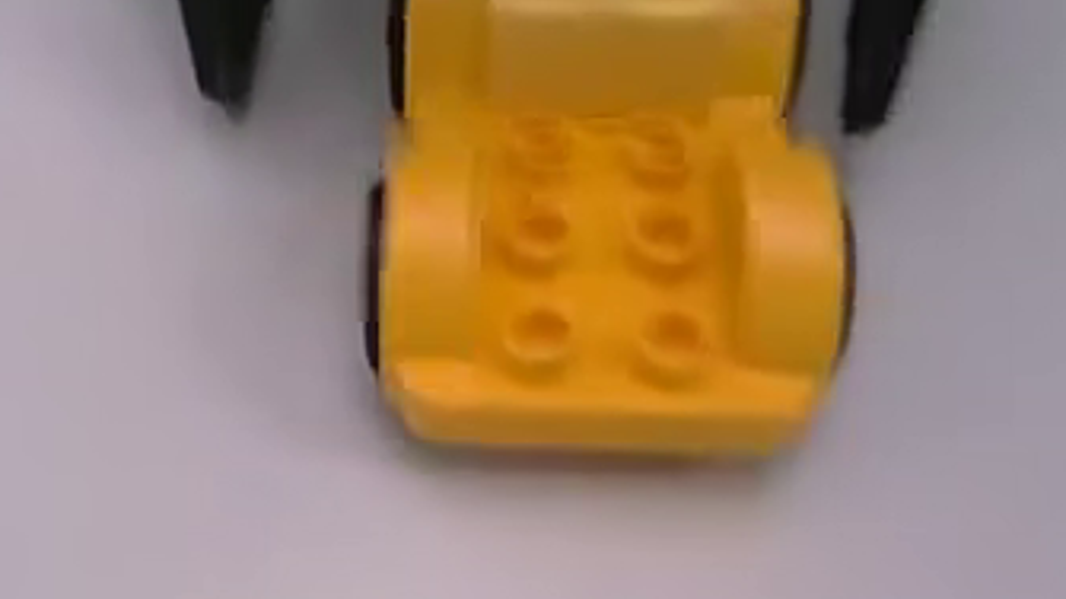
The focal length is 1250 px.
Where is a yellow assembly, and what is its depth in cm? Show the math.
Location: (609, 269)
Edges: (392, 149), (822, 149)
Span in the image = 822 - 392 = 430 px
True span ~ 5.4 cm
Distance from the camera = focal length * true span / span in the image = 1250 * 5.4 / 430 = 15.7 cm
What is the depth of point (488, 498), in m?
0.164
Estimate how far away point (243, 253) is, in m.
0.186
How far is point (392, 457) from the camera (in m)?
0.167
